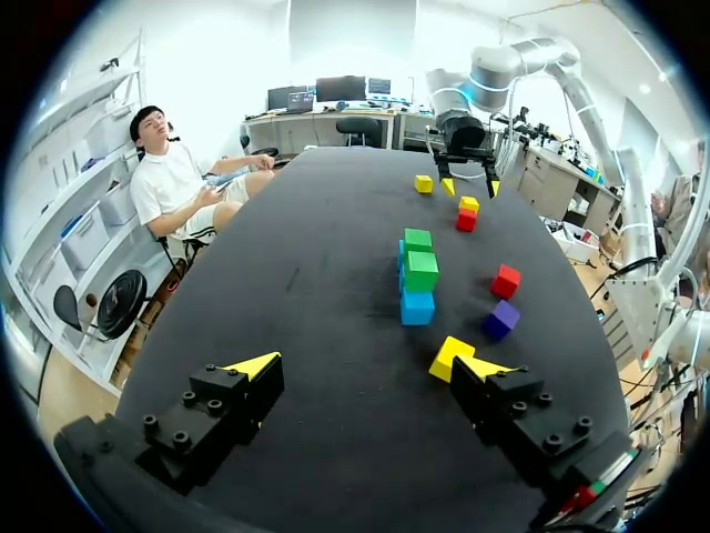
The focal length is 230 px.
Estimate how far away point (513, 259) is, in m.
0.337
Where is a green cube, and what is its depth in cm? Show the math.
Position in the image: (419, 269)
Opposite edges: (421, 252), (421, 291)
Span in the image = 291 − 252 = 39 px
Physical span ≈ 4.1 cm
Depth = focal length × physical span / span in the image = 230 × 4.1 / 39 = 24.2 cm
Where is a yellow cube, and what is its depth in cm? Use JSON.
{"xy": [423, 182], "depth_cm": 47.0}
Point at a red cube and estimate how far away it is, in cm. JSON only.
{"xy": [506, 282], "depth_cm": 26.4}
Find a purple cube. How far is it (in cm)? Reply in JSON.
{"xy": [501, 321], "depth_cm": 21.6}
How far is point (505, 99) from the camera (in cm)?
35.8
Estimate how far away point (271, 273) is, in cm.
29.8
